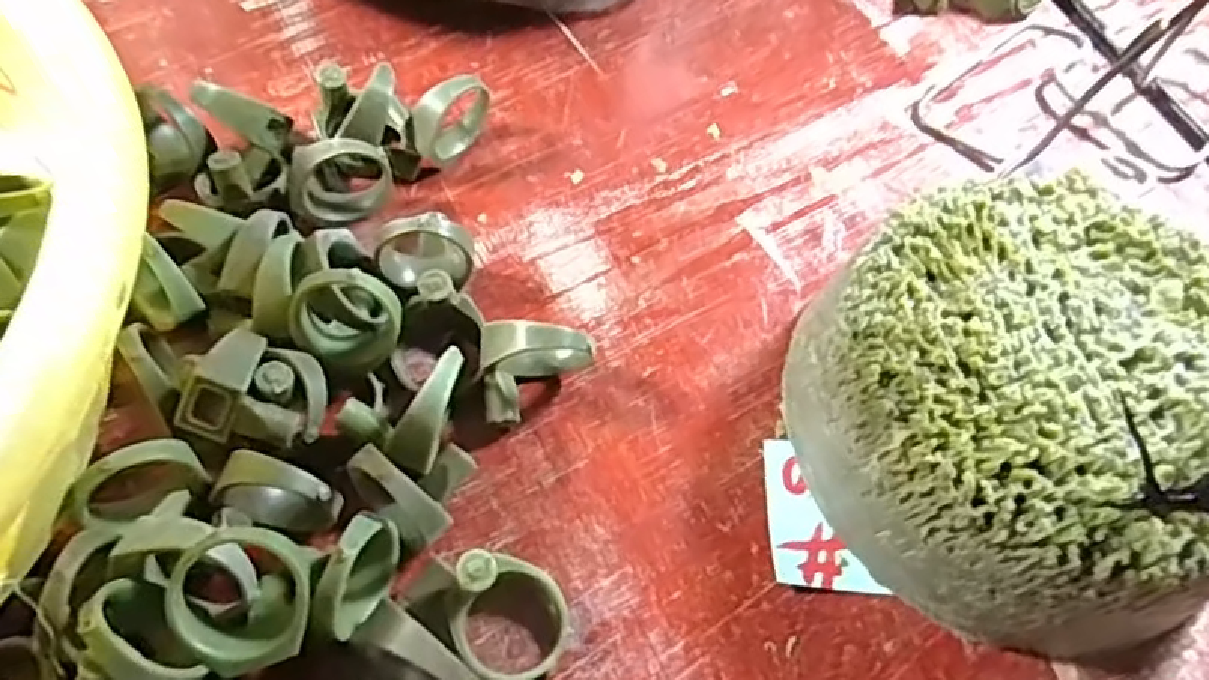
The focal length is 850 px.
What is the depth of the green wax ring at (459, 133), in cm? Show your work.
Edges: (450, 77), (450, 164)
Actual size ≈ 2.6 cm
Size in the image = 164 − 77 = 87 px
Distance = focal length × actual size / size in the image = 850 × 2.6 / 87 = 25.4 cm
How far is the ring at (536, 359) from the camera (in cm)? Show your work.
Edges: (478, 362), (593, 362)
Actual size ≈ 2.8 cm
Size in the image = 593 − 478 = 115 px
Distance = focal length × actual size / size in the image = 850 × 2.8 / 115 = 20.7 cm
